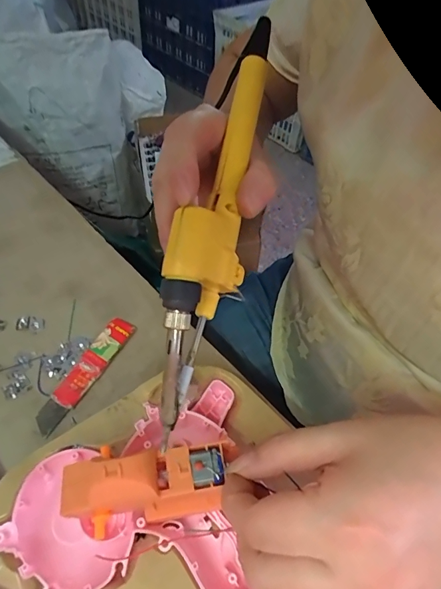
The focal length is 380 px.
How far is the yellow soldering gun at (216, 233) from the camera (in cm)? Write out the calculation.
Edge pixels: (265, 17), (161, 451)
Real size across the line of sight ≈ 22.8 cm
Apparent size = sqrt((265 - 161)^2 + (451 - 17)^2) = 446 px
Distance from the camera = focal length * real size / apparent size = 380 * 22.8 / 446 = 19.4 cm
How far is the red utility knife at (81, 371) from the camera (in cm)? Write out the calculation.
Edge pixels: (126, 321), (39, 431)
Real size across the line of sight ≈ 11.4 cm
Apparent size = sqrt((126 - 39)^2 + (431 - 321)^2) = 140 px
Distance from the camera = focal length * real size / apparent size = 380 * 11.4 / 140 = 30.9 cm
